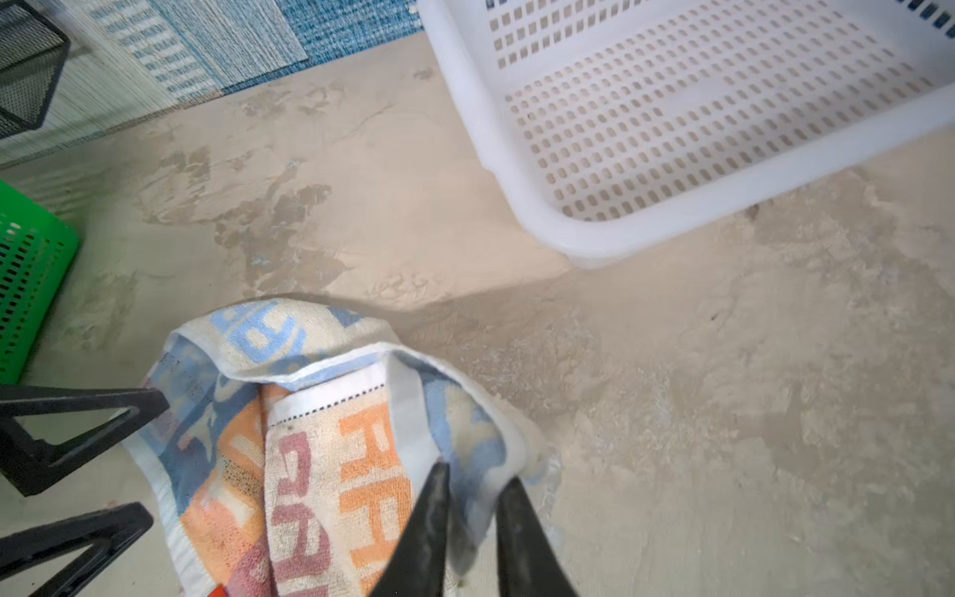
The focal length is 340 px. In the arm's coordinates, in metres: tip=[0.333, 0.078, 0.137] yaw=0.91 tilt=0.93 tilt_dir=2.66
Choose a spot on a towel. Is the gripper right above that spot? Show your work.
Towel: pixel (306, 428)
Going straight down, the gripper lands at: (468, 486)
Error right in the image ≈ -0.135 m
Error up in the image ≈ 0.027 m
Image right, in the arm's axes = (cos(yaw), sin(yaw)) = (cos(0.91), sin(0.91)) = (0.614, 0.790)
Image up, in the arm's axes = (-sin(yaw), cos(yaw)) = (-0.790, 0.614)
Move = error right × image right + error up × image up = -0.135 × (0.614, 0.790) + 0.027 × (-0.790, 0.614) = (-0.104, -0.090) m
Target = tip + move = (0.333, 0.078) + (-0.104, -0.090) = (0.229, -0.012) m
Distance to move = √((-0.104)² + (-0.090)²) = 0.138 m
Lined up (within 0.02 m)? 0.138 ≥ 0.02, so no
